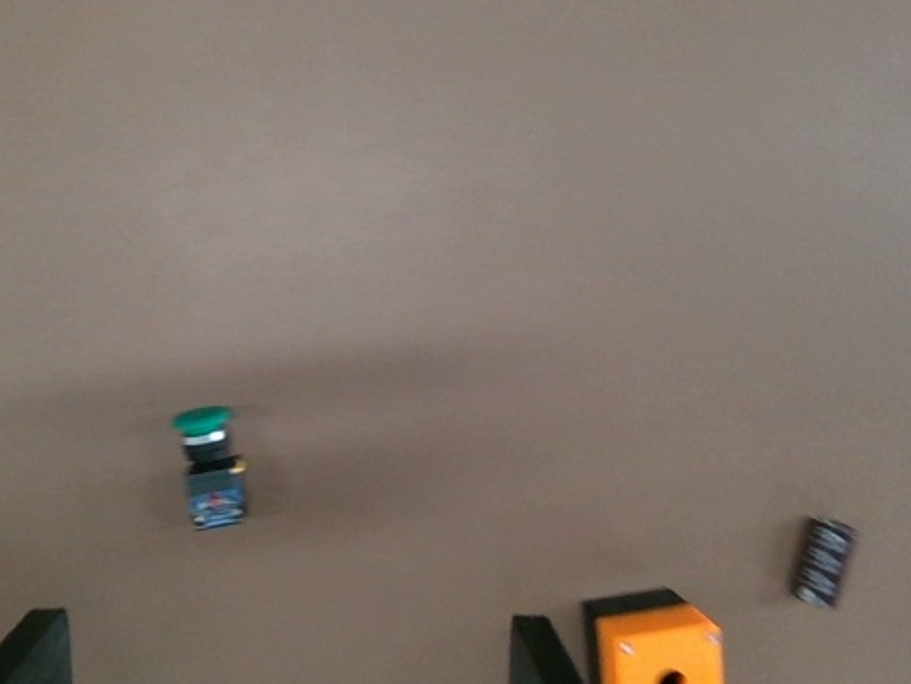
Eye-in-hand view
(1) Quick check: fingertips to the green-capped button, along the approach axis, how far?
Solution: 340 millimetres
(2) For alignment with the green-capped button, would you move the gripper left or right?
Solution: left
